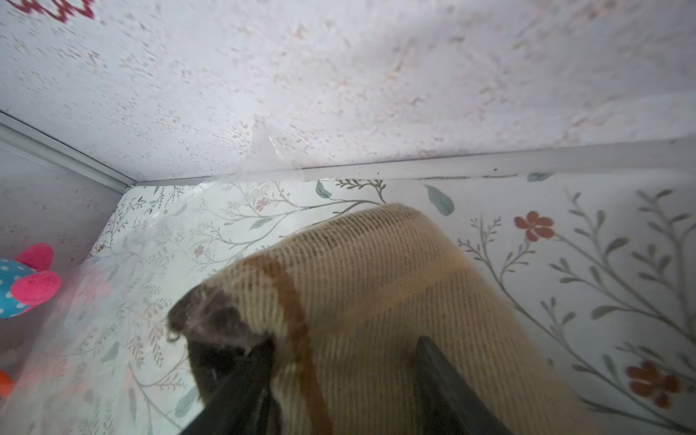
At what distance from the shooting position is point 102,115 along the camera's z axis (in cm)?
32.3

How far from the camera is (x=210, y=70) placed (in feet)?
0.72

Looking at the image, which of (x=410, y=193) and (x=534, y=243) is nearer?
(x=534, y=243)

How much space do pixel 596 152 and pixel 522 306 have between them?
115 millimetres

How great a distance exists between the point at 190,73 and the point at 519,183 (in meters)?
0.29

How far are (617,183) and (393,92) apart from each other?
0.517ft

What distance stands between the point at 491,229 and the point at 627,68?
115 mm

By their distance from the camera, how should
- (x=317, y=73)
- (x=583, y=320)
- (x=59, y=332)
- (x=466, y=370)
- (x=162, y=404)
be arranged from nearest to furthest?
(x=466, y=370), (x=583, y=320), (x=317, y=73), (x=162, y=404), (x=59, y=332)

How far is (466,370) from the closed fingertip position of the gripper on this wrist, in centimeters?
4.8

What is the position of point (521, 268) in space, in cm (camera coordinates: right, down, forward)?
(11.3, 3.3, 15.6)

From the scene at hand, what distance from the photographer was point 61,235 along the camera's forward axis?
0.43 meters

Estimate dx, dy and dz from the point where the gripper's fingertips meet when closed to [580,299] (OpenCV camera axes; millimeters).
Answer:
(133, -6, 42)

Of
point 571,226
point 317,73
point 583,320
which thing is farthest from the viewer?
point 317,73

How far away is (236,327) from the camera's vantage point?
88 mm

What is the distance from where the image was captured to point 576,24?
0.440 feet

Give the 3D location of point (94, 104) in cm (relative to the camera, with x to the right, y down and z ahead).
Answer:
(-31.6, -12.9, 30.7)

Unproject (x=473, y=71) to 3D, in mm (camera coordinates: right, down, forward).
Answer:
(88, -91, 167)

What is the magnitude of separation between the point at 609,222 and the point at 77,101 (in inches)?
21.43

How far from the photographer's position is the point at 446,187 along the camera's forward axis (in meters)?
0.20

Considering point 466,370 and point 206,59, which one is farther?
point 206,59

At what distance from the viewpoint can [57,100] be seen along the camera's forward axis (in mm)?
318

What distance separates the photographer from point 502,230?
0.559 ft

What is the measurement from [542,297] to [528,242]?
1.29 inches

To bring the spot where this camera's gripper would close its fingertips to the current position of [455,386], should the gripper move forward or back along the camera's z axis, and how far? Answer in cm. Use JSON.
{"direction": "back", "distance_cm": 2.6}

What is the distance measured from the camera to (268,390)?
0.278ft

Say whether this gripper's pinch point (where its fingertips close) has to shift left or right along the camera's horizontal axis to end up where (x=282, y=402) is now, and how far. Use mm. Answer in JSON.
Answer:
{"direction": "left", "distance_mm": 22}

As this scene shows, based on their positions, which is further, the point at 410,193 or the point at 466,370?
the point at 410,193
